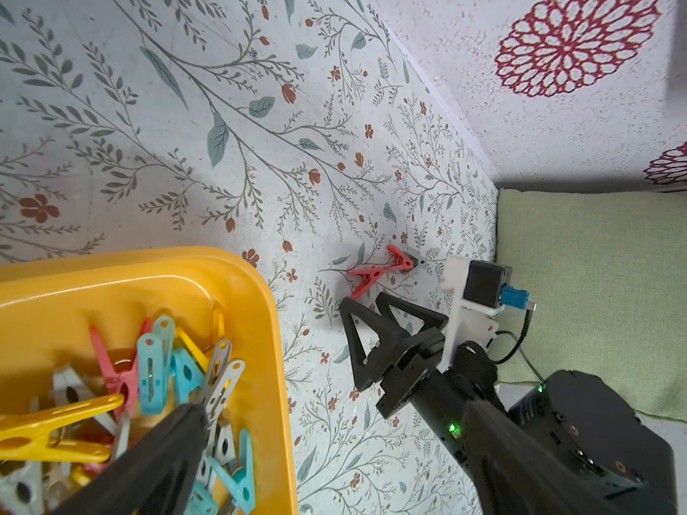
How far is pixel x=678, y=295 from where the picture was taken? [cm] 49.9 centimetres or so.
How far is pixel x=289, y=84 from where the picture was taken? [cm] 27.2 centimetres or so.
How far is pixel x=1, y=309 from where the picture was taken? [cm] 14.3 centimetres or so.
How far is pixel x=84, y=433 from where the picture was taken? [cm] 16.6 centimetres or so.
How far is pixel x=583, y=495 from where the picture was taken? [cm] 6.1 centimetres or so.
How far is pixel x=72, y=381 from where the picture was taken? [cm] 15.6 centimetres or so.
